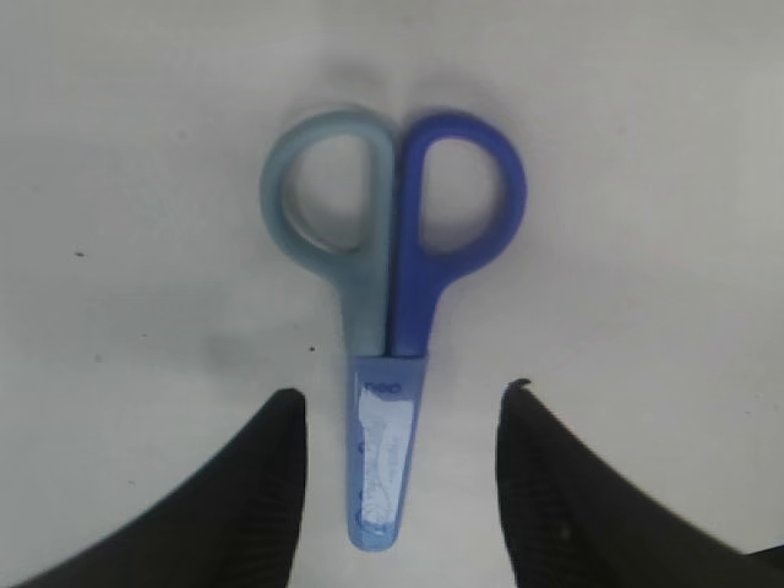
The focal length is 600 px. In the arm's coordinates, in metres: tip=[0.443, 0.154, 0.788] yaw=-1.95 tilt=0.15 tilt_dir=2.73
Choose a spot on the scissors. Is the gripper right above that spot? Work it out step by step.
Scissors: pixel (390, 281)
Where the gripper would land: (403, 374)
Gap right in the picture ≈ -0.003 m
Gap up in the picture ≈ 0.022 m
Picture right, in the arm's axes = (cos(yaw), sin(yaw)) = (cos(-1.95), sin(-1.95)) = (-0.370, -0.929)
Picture up, in the arm's axes = (-sin(yaw), cos(yaw)) = (0.929, -0.370)
Move = gap right × picture right + gap up × picture up = -0.003 × (-0.370, -0.929) + 0.022 × (0.929, -0.370) = (0.022, -0.005) m
New position = tip + move = (0.443, 0.154) + (0.022, -0.005) = (0.465, 0.149) m
Distance to move = √(0.022² + (-0.005)²) = 0.023 m
Lined up (within 0.02 m)? 0.023 ≥ 0.02, so no
